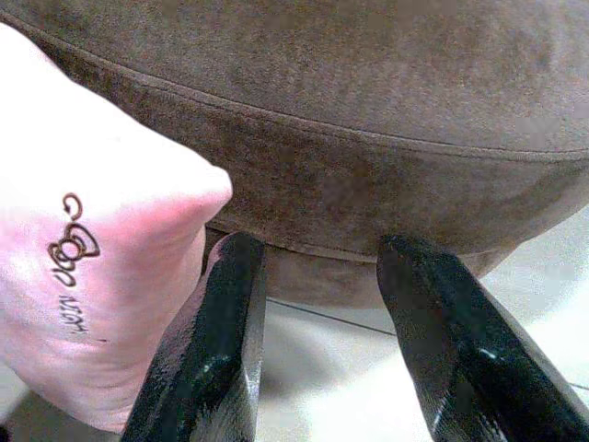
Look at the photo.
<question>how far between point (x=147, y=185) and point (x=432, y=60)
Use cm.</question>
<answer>18.3cm</answer>
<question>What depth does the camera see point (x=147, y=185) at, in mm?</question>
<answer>185mm</answer>
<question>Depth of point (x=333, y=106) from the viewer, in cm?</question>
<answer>22.9cm</answer>
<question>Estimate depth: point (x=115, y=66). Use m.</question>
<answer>0.240m</answer>
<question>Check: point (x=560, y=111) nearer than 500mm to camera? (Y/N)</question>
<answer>Y</answer>
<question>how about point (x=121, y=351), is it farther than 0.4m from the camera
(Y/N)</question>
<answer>N</answer>
